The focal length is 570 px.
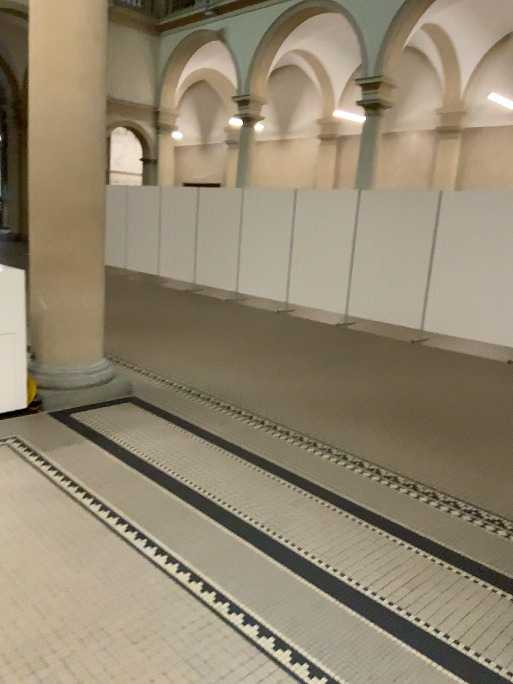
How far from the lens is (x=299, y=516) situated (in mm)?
2887

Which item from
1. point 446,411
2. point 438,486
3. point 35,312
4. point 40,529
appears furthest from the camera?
point 446,411

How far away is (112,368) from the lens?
4707 millimetres

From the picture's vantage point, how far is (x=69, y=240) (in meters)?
4.08

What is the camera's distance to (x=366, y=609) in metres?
2.21

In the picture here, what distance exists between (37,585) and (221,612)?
28.9 inches

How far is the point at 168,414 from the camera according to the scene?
4.19 m

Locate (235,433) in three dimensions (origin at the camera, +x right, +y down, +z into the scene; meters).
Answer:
(-0.16, 0.64, 3.95)

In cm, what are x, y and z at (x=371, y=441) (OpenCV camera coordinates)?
(79, 70, 397)

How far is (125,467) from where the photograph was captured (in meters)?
3.26

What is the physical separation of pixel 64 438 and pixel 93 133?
2.09 m

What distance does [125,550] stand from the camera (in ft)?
8.13

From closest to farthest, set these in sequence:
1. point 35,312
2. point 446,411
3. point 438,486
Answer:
point 438,486 < point 35,312 < point 446,411

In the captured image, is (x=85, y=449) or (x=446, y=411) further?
(x=446, y=411)

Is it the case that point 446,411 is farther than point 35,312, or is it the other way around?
point 446,411

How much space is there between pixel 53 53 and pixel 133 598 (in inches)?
135

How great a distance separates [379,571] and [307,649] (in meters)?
0.60

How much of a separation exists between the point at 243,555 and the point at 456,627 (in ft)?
2.94

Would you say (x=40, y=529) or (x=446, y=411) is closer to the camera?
(x=40, y=529)

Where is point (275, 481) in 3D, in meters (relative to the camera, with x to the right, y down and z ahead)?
(0.10, 0.80, 3.25)

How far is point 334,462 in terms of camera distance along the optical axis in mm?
3586

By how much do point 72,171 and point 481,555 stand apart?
136 inches

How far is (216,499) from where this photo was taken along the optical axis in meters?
2.97
